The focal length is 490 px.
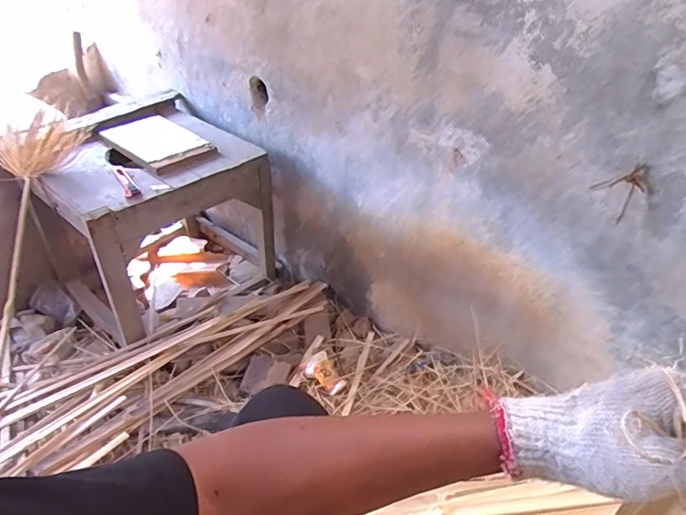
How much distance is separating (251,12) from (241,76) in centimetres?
17.7

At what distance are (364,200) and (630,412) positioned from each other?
2.845ft

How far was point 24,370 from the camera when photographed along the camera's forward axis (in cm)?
119.6

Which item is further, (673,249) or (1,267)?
(1,267)

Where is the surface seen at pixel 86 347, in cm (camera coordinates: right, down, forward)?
(-65.6, 23.0, 124.6)

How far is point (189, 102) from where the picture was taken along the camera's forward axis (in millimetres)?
1422

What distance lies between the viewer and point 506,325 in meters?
1.018

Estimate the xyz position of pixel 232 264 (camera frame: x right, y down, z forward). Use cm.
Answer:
(-35.4, 2.3, 156.1)

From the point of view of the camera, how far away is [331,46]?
3.096ft

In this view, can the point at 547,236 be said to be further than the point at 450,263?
No

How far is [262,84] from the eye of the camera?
1.177 meters

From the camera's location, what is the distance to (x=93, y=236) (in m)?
0.989

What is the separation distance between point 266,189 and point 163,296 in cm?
52.1

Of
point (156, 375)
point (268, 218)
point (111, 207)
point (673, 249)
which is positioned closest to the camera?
point (673, 249)

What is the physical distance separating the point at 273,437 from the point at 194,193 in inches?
33.08

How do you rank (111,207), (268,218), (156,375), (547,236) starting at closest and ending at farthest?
(547,236) < (111,207) < (156,375) < (268,218)

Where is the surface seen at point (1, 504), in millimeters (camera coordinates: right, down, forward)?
(-176, 128, 252)

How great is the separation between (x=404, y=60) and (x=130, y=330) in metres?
0.866

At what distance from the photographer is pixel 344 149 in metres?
1.069

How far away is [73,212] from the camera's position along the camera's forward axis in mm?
1041

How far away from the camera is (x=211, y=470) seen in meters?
0.317

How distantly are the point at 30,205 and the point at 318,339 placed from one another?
0.804 m
